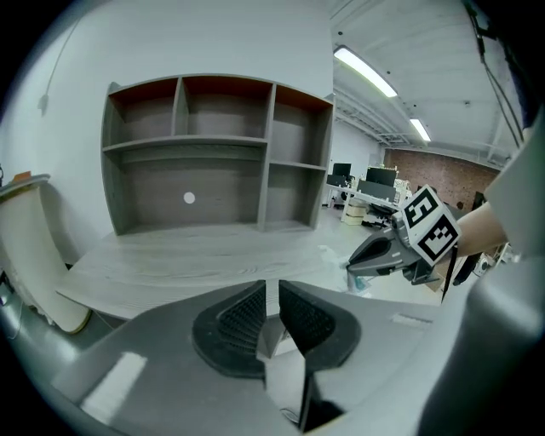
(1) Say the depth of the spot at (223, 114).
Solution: Somewhere near 0.403 m.
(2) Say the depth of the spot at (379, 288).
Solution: Somewhere near 0.268 m.
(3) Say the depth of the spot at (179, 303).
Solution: Somewhere near 0.064 m.
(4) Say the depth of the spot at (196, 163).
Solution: Somewhere near 0.443 m.
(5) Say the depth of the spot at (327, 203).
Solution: Somewhere near 3.809 m.
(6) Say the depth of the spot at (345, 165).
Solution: Somewhere near 2.660 m.
